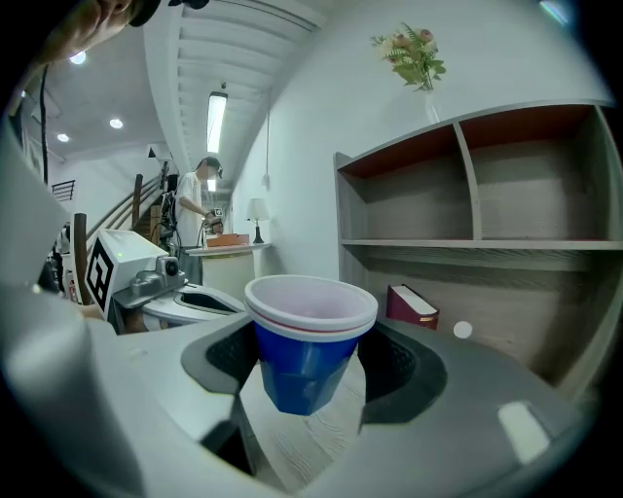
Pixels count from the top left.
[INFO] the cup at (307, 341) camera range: 6.8 cm
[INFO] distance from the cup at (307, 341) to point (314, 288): 5.4 cm
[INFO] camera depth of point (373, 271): 46.1 cm
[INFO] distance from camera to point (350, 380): 28.4 cm
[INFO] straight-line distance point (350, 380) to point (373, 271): 32.5 cm
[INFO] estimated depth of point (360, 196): 45.0 cm
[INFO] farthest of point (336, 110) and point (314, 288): point (336, 110)
